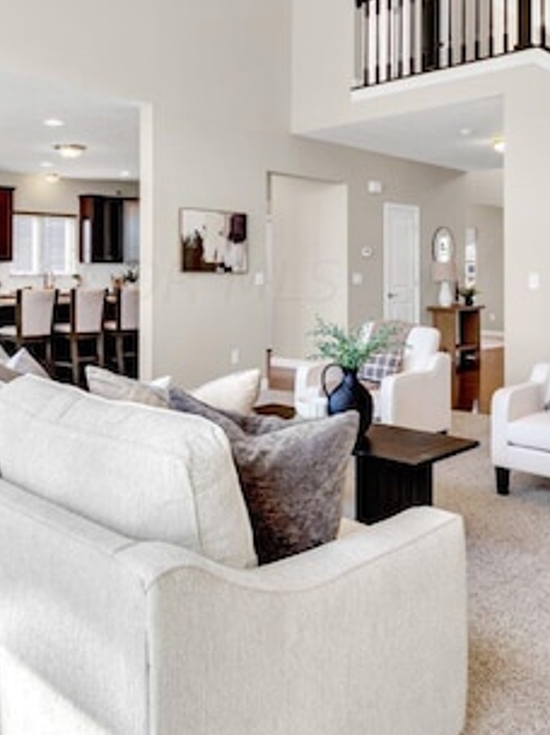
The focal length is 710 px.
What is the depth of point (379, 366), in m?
4.828
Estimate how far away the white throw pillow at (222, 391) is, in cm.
234.2
